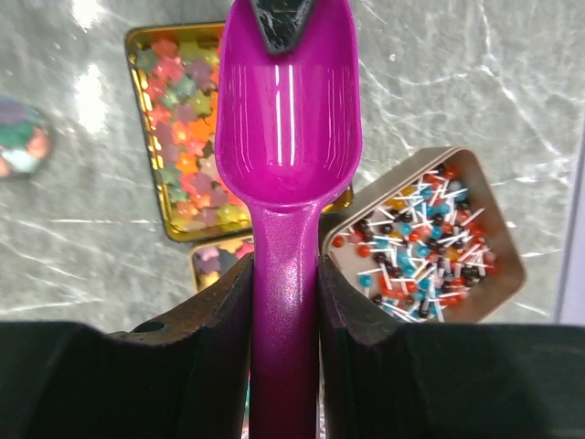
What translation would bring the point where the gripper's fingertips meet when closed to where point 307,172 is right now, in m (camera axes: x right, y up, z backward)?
(0.009, 0.038, -0.005)

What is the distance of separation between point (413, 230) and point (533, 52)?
256mm

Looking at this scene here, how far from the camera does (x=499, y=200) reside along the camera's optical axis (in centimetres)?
44.0

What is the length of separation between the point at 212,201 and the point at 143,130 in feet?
0.289

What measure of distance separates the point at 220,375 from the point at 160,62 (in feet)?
1.001

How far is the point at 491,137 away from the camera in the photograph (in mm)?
423

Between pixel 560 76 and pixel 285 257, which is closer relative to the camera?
pixel 285 257

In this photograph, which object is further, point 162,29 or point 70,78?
point 70,78

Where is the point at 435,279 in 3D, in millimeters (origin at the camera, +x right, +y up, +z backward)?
(158, -71, -417)

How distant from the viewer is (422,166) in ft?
1.150

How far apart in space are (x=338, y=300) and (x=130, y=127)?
302mm

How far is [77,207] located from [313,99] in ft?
0.874

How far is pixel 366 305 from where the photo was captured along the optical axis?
91mm

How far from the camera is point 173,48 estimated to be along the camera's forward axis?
309 mm

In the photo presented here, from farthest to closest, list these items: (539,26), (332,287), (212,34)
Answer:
(539,26), (212,34), (332,287)

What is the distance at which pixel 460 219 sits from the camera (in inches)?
16.31

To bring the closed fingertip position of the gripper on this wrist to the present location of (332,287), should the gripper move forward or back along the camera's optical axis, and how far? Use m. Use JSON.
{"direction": "back", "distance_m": 0.044}

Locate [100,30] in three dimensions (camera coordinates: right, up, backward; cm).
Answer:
(-17.3, 16.2, -30.8)

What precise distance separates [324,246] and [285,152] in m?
0.182

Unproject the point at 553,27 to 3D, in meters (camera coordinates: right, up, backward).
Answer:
(0.300, 0.225, -0.421)

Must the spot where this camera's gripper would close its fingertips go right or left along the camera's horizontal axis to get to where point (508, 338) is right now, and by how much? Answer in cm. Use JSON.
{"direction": "right", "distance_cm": 2.5}

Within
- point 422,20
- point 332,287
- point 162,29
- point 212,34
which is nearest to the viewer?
point 332,287

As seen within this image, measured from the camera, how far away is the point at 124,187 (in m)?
0.332

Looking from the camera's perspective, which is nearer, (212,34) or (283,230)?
(283,230)

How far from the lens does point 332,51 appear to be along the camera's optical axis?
161 millimetres

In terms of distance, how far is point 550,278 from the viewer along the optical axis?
48.0cm

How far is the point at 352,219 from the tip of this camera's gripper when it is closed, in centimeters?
19.5
